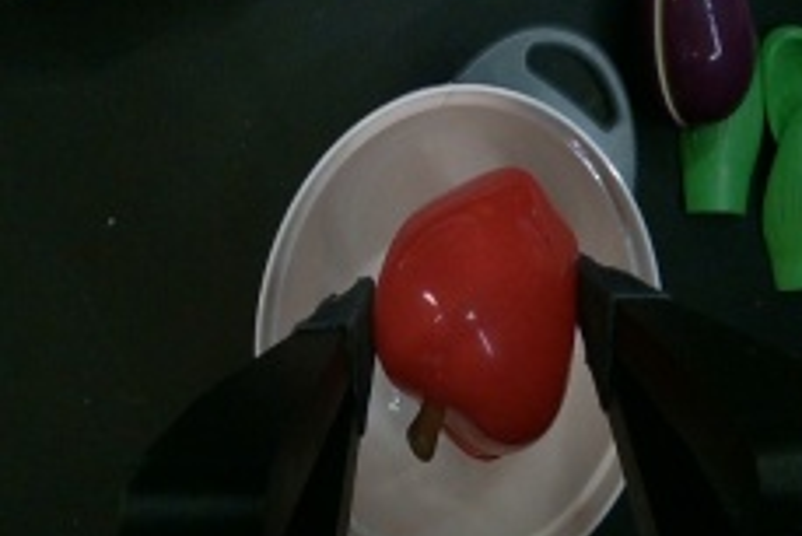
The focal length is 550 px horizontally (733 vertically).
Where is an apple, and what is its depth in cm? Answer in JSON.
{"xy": [460, 348], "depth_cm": 11.7}
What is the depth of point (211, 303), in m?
0.194
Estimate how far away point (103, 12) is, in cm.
18.0
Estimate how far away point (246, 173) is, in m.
0.191
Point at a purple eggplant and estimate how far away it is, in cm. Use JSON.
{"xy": [698, 12], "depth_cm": 18.4}
